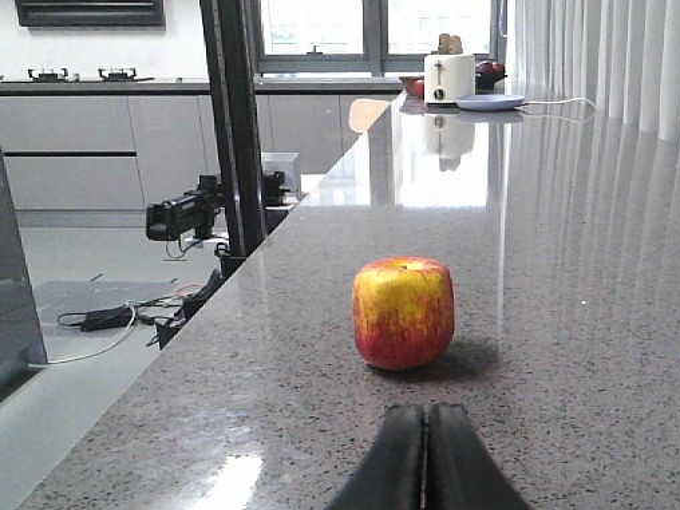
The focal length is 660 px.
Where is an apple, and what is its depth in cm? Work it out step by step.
Position in the image: (404, 313)
Opposite edges: (403, 256), (403, 370)
Size in the image = 370 − 256 = 114 px
Physical size ≈ 7.3 cm
Distance = focal length × physical size / size in the image = 660 × 7.3 / 114 = 42.3 cm
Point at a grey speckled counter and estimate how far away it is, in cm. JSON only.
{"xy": [644, 283], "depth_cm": 57.8}
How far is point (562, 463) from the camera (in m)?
0.329
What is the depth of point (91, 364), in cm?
235.7
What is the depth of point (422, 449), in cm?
10.3
